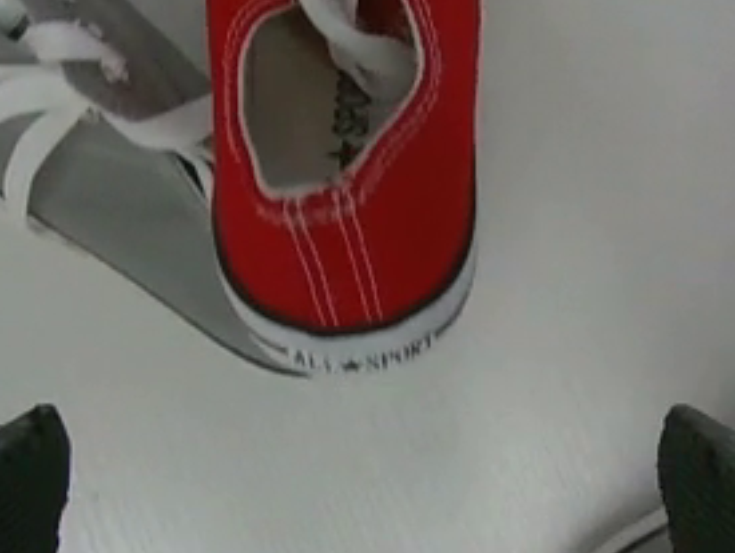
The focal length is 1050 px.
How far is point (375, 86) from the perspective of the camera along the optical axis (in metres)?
0.240

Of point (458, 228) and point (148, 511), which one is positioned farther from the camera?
point (148, 511)

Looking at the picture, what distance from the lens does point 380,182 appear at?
8.17 inches

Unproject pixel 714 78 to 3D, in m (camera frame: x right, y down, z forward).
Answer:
(0.117, -0.066, 0.349)

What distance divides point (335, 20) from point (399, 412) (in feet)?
0.480

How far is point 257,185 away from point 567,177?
16.9cm

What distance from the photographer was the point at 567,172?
348 millimetres

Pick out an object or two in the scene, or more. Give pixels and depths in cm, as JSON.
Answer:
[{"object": "red shoe", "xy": [338, 44], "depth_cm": 24.1}, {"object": "grey shoe", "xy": [17, 84], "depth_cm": 28.2}]

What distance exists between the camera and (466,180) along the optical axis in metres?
0.241

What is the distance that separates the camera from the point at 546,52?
350 millimetres

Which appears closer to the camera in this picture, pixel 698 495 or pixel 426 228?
pixel 698 495

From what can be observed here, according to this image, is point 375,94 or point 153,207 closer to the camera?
point 375,94

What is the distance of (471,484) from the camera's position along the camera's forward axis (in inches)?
13.45

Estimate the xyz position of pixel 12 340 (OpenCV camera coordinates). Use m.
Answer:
(-0.118, 0.021, 0.346)

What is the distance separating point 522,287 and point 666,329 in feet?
0.163

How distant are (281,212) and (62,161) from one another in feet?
0.419

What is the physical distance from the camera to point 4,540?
0.403ft

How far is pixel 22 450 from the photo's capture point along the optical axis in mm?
130
